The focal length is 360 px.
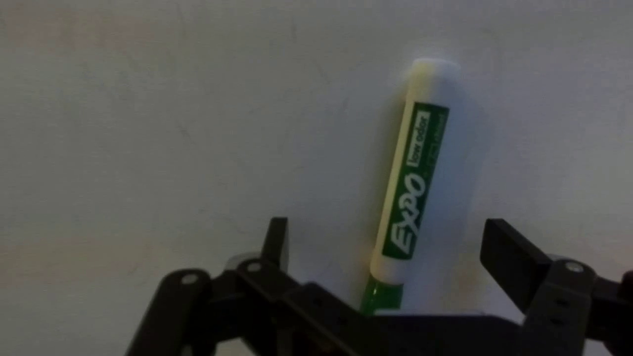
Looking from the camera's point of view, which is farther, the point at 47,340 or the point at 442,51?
the point at 47,340

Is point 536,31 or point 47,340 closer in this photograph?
point 536,31

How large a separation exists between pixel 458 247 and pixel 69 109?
0.613 feet

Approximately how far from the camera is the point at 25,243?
170mm

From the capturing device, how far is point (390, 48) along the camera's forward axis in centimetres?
15.7

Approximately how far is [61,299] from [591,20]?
272 millimetres

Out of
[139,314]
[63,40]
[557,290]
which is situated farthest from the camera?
[139,314]

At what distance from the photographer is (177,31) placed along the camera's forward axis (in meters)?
0.154

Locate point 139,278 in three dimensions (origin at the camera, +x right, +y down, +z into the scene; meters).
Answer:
(-0.085, 0.047, 0.173)

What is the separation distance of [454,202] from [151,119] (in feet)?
0.466

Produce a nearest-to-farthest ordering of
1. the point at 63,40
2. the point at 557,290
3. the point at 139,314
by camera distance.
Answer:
1. the point at 557,290
2. the point at 63,40
3. the point at 139,314

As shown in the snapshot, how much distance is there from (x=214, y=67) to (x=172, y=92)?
0.021m

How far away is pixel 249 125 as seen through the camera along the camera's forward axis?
162 mm

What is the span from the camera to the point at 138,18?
0.153 meters

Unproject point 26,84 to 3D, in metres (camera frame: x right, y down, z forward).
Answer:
(-0.126, -0.041, 0.157)

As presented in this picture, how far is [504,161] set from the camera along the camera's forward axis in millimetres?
165

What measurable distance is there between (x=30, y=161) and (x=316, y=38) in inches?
5.47

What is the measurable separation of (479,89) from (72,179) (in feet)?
0.614

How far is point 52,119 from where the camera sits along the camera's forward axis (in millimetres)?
160

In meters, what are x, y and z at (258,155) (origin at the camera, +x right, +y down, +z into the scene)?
(-0.027, -0.011, 0.164)

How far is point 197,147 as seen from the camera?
0.535 ft

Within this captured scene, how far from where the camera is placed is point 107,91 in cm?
15.8

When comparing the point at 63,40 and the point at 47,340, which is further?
the point at 47,340
